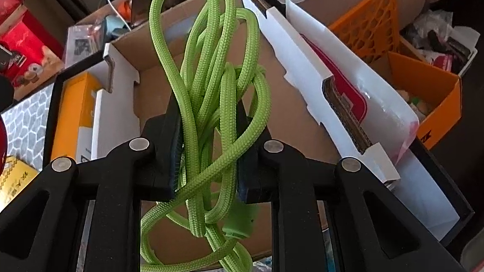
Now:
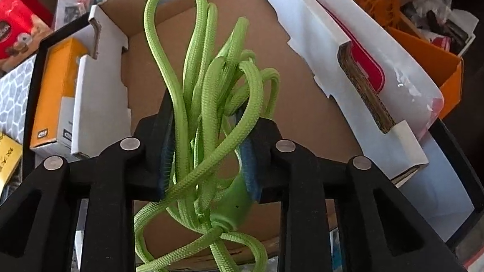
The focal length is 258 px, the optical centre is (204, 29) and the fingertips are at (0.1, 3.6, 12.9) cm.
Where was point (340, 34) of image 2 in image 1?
[324, 70]
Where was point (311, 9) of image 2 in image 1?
[299, 48]
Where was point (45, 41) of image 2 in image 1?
[61, 75]
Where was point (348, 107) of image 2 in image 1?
[335, 133]
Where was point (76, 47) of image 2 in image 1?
[91, 81]
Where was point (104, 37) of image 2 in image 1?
[118, 72]
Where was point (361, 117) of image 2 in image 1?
[344, 140]
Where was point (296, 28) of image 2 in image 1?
[290, 63]
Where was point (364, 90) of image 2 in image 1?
[346, 118]
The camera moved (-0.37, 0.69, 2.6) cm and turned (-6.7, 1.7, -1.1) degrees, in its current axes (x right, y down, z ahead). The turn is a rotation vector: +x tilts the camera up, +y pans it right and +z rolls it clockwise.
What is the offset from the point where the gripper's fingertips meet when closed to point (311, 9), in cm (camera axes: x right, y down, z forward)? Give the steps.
Match in image 1: (299, 48)
Lens distortion: small
With the camera's turn undone = (299, 48) rotated by (6.7, -1.7, 1.1) degrees = (290, 19)
Parallax in x = 290 - 311 = -21 px
Pixels from centre = 290 - 204 = 86 px
Depth = (focal length * move right - pixels from centre * move ahead) / parallax = (258 * (-0.37) - 86 * 2.6) / (-21) = (-95.46 - 223.6) / (-21) = -319.06 / (-21) = 15.2 cm
Right of the camera ≈ 6.7 cm
Down from the camera ≈ -1.2 cm
Offset = (right, down, depth) - fingertips = (6.7, -1.2, 15.2) - (0.1, 3.6, 12.9) = (6.6, -4.8, 2.3) cm
Between the fingers? no
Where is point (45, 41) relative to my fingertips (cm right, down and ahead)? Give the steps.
Match in image 1: (61, 75)
Lens distortion: too large to triangulate
Estimated depth ≈ 27.2 cm
Right of the camera ≈ -19.4 cm
Down from the camera ≈ 1.5 cm
Offset = (right, down, depth) - fingertips = (-19.4, 1.5, 27.2) - (0.1, 3.6, 12.9) = (-19.5, -2.1, 14.3) cm
Between the fingers? no
